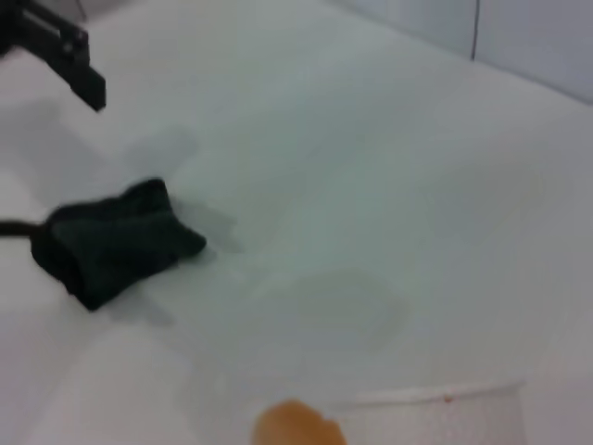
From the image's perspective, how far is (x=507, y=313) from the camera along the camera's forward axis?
1.061ft

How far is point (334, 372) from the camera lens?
30.8 cm

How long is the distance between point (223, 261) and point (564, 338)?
211 mm

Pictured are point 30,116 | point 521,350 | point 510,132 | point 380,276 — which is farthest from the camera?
point 30,116

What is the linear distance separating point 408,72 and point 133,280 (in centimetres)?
30.8

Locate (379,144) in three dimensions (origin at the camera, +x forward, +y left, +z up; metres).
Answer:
(0.448, -0.062, 0.064)

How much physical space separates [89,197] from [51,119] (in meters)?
0.13

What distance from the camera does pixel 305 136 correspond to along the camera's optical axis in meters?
0.47

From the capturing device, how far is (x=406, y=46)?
54.3cm

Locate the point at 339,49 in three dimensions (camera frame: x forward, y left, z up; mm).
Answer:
(557, -37, 173)

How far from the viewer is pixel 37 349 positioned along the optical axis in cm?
34.6

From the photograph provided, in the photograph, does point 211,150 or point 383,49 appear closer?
point 211,150

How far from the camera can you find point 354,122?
472mm

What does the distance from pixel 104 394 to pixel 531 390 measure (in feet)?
0.75

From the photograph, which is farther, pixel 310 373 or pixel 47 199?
pixel 47 199

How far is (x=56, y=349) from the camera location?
0.34 meters

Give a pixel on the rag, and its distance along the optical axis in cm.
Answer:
[111, 241], 36.2 cm

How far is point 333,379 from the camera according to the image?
0.30m
